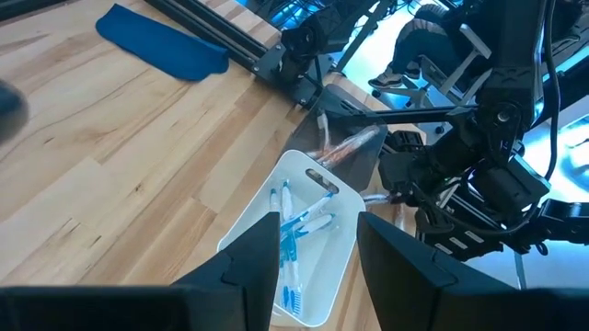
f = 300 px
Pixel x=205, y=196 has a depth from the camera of 411 mm.
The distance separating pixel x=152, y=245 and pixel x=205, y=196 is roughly 93 mm.
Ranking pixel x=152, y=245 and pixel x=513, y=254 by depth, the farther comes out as pixel x=513, y=254.
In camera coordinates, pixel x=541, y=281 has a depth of 2051 mm.
